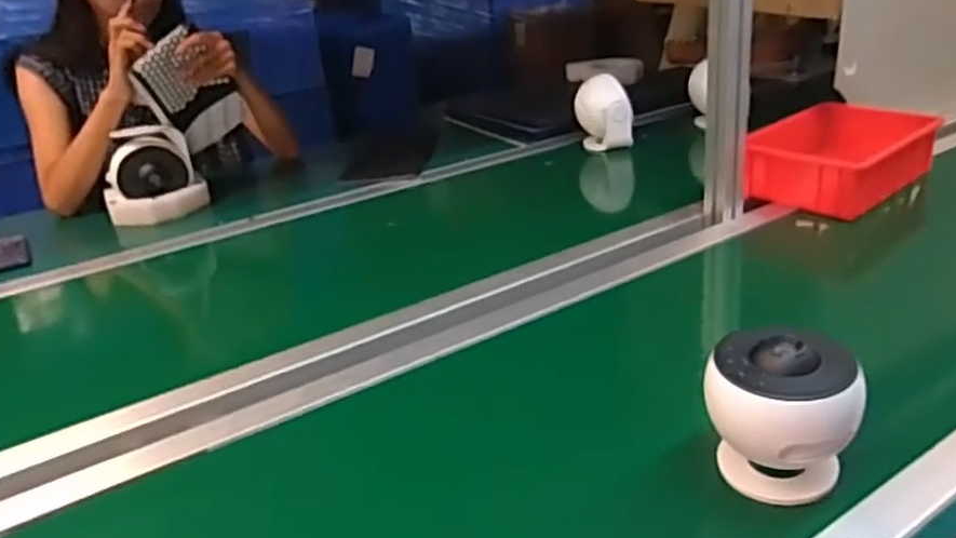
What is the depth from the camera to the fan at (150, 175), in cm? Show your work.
Edges: (102, 192), (210, 192)
True size parallel to the image plane ≈ 18.1 cm
Apparent size = 210 − 102 = 108 px
Focal length ≈ 760 px
Depth = focal length × true size ÷ apparent size = 760 × 18.1 ÷ 108 = 127.4 cm
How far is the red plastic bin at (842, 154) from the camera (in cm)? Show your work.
Edges: (745, 143), (931, 167)
True size parallel to the image plane ≈ 30.0 cm
Apparent size = √((931 − 745)² + (167 − 143)²) = 188 px
Depth = focal length × true size ÷ apparent size = 760 × 30.0 ÷ 188 = 121.3 cm
